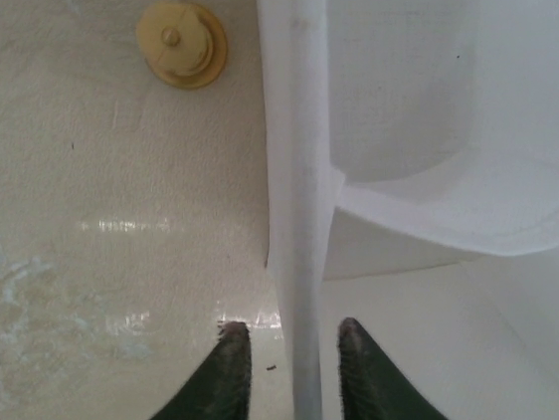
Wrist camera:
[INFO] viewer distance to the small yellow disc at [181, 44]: 104 millimetres.
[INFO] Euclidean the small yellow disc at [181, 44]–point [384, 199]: 110 millimetres.
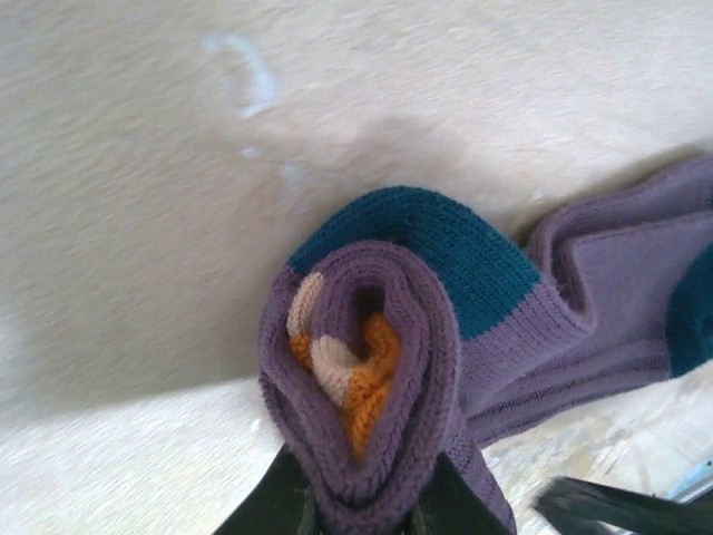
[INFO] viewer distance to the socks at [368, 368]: 72 millimetres.
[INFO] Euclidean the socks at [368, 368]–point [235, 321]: 35 millimetres.
